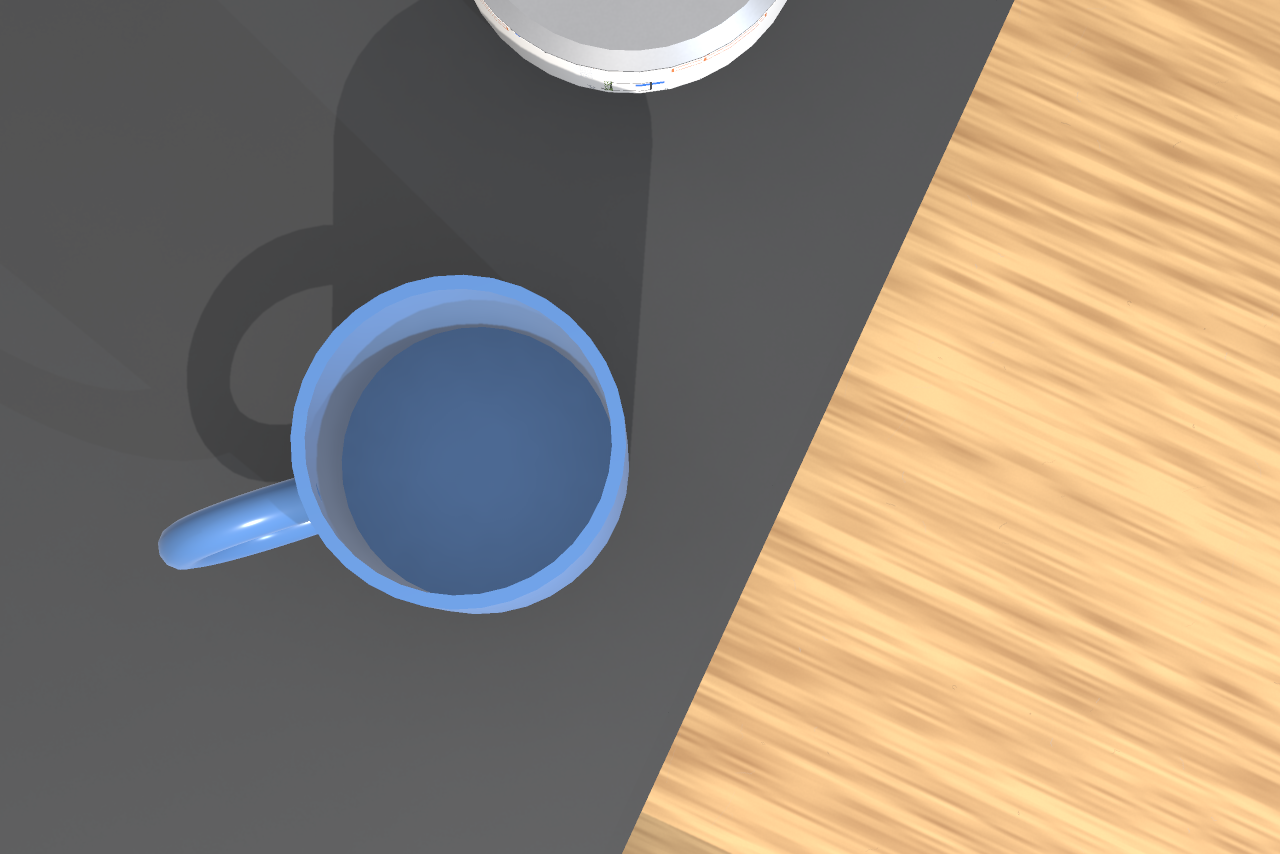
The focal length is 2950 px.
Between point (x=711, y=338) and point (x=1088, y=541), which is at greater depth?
point (x=1088, y=541)
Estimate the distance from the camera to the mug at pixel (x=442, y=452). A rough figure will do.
700 millimeters
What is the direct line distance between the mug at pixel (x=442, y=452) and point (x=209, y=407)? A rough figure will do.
57 millimeters
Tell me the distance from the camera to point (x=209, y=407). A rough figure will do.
705 millimeters
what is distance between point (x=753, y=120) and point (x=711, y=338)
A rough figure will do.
54 millimeters
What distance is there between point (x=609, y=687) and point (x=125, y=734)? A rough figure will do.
115 millimeters
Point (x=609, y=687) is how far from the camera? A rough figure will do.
700 millimeters
